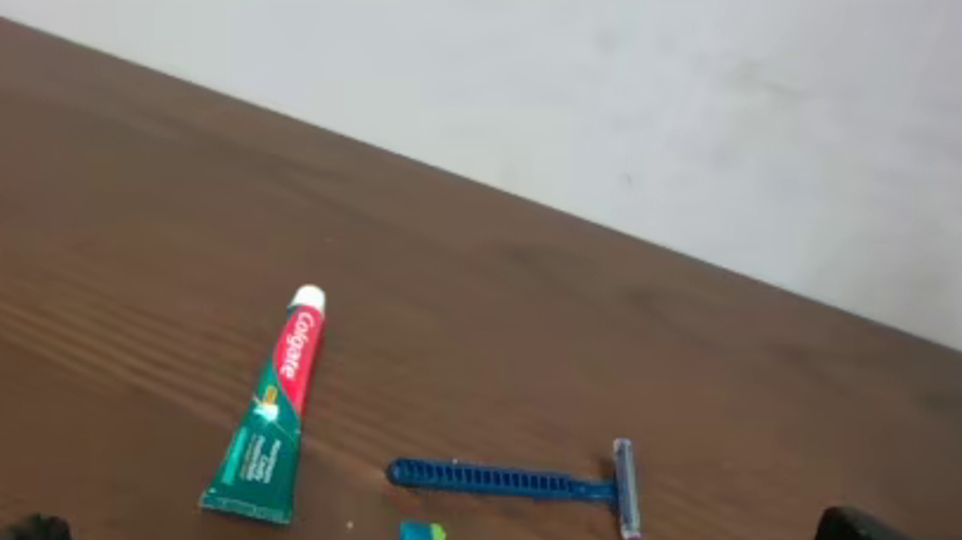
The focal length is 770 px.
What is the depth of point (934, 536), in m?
0.395
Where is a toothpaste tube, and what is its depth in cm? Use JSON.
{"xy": [247, 491], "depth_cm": 29.6}
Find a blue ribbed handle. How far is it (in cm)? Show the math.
Position in the image: (453, 477)
Edge pixels: (387, 470), (613, 492)
Size in the image = sqrt((613 - 387)^2 + (492 - 470)^2) = 227 px
True size ≈ 10.6 cm
Distance = focal length * true size / size in the image = 770 * 10.6 / 227 = 36.0 cm
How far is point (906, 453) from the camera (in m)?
0.455
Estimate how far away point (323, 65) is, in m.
0.615
